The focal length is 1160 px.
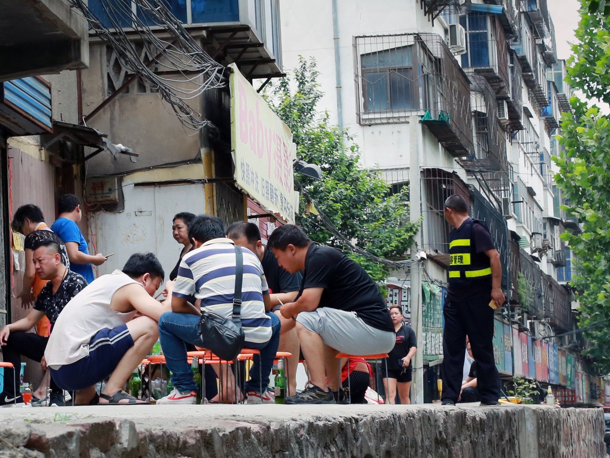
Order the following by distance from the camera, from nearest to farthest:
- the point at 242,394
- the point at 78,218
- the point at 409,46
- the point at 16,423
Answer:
1. the point at 16,423
2. the point at 242,394
3. the point at 78,218
4. the point at 409,46

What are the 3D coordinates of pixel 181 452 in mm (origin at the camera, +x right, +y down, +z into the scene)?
(-296, 533, 2746)

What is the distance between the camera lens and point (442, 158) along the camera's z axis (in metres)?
34.4

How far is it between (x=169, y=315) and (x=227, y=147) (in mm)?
10510

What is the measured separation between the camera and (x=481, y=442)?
708cm

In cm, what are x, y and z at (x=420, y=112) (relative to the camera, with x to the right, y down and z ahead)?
(315, -320, 3218)

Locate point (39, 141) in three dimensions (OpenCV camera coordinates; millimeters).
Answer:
(-3142, -1036, 13618)

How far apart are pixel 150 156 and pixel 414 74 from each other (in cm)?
1712

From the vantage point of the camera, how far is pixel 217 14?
1692cm

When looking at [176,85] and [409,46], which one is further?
[409,46]

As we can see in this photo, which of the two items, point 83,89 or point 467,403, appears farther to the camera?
point 83,89

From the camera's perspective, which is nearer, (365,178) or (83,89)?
(83,89)

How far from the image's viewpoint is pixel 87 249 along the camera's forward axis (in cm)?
1104

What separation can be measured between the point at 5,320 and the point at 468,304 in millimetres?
5429

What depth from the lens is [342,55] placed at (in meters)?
33.3

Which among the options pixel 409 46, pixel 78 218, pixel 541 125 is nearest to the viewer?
pixel 78 218

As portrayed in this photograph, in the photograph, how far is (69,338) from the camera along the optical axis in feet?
23.0

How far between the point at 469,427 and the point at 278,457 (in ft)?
11.0

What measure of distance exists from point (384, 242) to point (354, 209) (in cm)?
119

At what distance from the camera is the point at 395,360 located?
12.2m

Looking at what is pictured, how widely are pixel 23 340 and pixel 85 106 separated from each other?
7865mm

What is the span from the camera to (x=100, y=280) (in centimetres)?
727

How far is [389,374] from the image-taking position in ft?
39.6
